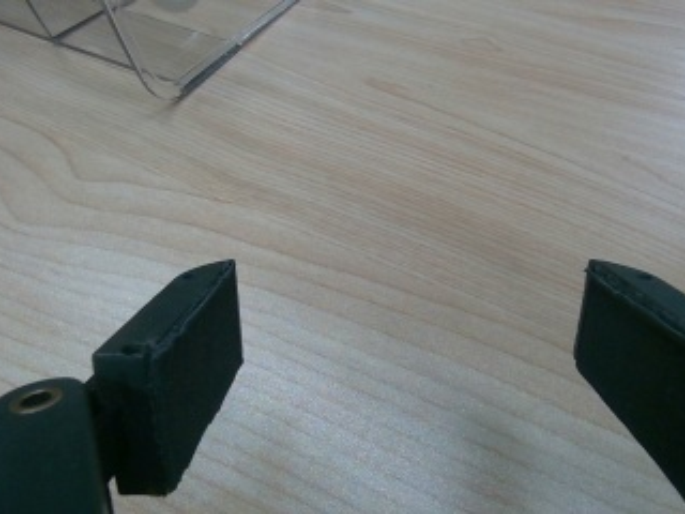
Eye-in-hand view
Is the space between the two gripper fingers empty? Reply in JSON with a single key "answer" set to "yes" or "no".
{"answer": "yes"}
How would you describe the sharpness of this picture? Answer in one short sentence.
The picture is slightly soft and grainy, but the main shapes are still clear.
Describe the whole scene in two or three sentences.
Two dark gripper fingers reach in from the lower left and right over a pale surface with visible wood grain. In the upper left corner, part of a metal wire frame rests on the surface. The rest of the surface in view is bare.
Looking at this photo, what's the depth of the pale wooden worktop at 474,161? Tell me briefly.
Along the camera's viewing axis, the pale wooden worktop at 474,161 is 182 millimeters out.
